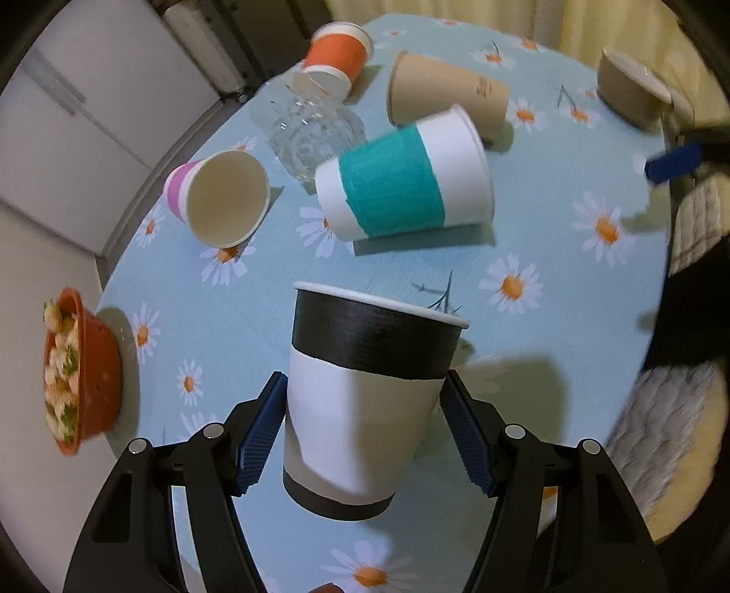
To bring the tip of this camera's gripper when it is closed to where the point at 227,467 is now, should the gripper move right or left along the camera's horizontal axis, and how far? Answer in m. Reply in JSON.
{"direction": "left", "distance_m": 0.038}

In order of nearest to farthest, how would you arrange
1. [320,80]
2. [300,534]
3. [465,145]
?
[465,145] < [300,534] < [320,80]

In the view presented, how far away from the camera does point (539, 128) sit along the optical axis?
0.606 feet

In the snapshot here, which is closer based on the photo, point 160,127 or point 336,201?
point 336,201

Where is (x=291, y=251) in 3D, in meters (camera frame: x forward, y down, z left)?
(0.200, -0.039, 0.055)

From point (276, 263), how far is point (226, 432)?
147 millimetres

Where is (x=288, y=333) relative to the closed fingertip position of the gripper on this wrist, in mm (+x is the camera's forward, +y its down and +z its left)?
(53, -16, 52)

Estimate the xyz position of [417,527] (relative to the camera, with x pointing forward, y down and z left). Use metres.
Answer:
(0.133, 0.138, -0.032)

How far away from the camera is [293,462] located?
0.097 meters

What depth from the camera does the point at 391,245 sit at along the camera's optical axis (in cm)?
18.4

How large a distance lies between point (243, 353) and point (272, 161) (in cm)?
17.8

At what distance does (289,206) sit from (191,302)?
0.387ft

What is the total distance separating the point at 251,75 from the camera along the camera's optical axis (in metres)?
0.811

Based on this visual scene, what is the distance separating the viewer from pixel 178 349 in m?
0.202

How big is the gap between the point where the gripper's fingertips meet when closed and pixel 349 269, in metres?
0.081

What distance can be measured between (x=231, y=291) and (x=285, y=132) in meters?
0.126

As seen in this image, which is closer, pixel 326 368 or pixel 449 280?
pixel 326 368

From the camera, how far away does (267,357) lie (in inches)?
7.17

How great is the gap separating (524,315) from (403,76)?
0.603 ft

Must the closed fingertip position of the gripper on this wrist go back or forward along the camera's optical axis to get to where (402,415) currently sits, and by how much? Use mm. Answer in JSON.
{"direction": "back", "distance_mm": 42}

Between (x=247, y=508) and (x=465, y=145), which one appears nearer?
(x=465, y=145)

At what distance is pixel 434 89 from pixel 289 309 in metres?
0.189

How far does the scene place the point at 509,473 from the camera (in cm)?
6.0

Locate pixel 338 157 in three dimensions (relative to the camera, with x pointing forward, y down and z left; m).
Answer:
(0.149, -0.087, 0.016)

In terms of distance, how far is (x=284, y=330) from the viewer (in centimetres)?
18.4

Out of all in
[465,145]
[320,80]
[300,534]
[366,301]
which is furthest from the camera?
[320,80]

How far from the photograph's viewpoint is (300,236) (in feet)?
0.661
